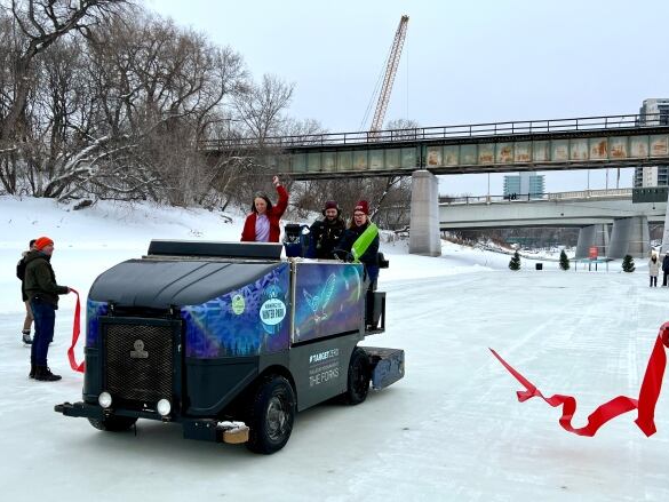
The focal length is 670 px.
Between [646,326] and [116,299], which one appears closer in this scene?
[116,299]

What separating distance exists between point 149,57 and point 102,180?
9.60m

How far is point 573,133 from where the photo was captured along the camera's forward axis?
45063 mm

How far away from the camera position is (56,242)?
2637cm

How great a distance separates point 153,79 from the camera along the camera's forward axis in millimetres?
39740

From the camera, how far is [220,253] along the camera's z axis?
555 centimetres

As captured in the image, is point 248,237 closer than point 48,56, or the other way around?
point 248,237

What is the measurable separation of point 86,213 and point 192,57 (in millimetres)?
14136

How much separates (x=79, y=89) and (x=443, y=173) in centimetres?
2554

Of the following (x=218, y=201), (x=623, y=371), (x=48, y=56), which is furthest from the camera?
(x=218, y=201)

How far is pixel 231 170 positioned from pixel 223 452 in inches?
1625

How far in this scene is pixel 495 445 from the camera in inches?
226

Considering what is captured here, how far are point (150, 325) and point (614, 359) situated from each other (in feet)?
25.5

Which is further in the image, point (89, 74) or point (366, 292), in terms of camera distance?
point (89, 74)

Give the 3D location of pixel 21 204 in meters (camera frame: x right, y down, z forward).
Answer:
(-14.52, -2.17, 30.66)

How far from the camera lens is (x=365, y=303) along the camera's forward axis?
24.2 ft

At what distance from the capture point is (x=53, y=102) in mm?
37253

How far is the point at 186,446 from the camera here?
553cm

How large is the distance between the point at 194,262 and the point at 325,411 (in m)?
2.38

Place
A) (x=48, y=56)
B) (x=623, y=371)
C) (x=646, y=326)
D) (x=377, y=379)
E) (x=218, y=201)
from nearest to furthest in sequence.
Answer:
(x=377, y=379)
(x=623, y=371)
(x=646, y=326)
(x=48, y=56)
(x=218, y=201)

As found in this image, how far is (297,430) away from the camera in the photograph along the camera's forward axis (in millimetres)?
6083

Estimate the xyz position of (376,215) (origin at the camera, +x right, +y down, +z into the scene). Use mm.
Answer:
(4479, -3771, 71469)

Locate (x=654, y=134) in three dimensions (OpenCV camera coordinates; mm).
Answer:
(20979, -7650, 44583)
